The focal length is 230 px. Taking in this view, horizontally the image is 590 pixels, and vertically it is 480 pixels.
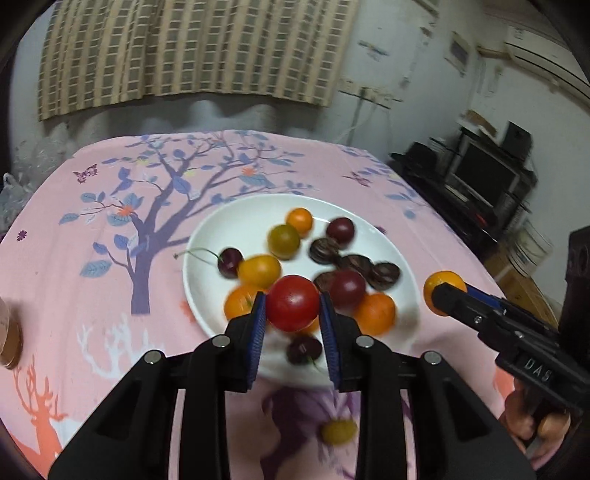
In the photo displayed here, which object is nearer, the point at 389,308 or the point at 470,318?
the point at 470,318

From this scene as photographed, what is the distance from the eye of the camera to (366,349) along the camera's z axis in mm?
73

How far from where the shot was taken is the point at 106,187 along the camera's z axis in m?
0.286

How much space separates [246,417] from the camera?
13.3 centimetres

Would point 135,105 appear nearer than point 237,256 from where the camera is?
No

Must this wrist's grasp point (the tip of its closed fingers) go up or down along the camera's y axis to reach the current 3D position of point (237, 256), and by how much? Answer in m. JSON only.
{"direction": "up", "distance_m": 0.022}

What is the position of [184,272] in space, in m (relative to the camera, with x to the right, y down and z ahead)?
(-0.093, 0.025, 0.181)

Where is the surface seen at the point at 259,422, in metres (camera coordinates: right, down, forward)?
(-0.024, 0.136, 0.131)

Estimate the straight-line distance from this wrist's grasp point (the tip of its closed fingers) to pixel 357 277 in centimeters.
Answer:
8.3

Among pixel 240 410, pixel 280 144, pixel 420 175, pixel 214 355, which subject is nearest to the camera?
pixel 214 355

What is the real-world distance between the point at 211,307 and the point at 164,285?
6.2 centimetres

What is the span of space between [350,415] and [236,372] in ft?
0.479

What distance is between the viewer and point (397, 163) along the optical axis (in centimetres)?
119.6

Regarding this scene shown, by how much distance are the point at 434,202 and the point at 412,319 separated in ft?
3.273

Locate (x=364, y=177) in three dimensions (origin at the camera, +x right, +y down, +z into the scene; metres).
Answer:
(0.178, -0.161, 0.523)

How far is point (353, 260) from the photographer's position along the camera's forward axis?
251 mm

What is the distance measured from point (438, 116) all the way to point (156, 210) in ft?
5.244

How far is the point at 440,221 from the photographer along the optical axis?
0.421 metres

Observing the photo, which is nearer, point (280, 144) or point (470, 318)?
point (470, 318)

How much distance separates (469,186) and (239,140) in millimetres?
1382

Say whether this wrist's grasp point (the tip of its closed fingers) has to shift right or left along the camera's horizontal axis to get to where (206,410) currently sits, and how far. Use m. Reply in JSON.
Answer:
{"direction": "left", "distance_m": 0.023}

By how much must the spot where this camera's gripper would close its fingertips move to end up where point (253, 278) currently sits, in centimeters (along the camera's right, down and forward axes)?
(-3.3, -0.3, 6.5)

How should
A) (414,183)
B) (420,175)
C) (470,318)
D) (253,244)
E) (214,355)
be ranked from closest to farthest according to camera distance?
(214,355) < (470,318) < (253,244) < (420,175) < (414,183)

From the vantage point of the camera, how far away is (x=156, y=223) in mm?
260

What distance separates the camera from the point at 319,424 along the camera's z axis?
0.138 meters

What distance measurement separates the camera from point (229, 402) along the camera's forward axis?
5.45 inches

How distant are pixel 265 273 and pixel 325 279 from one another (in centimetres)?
5.9
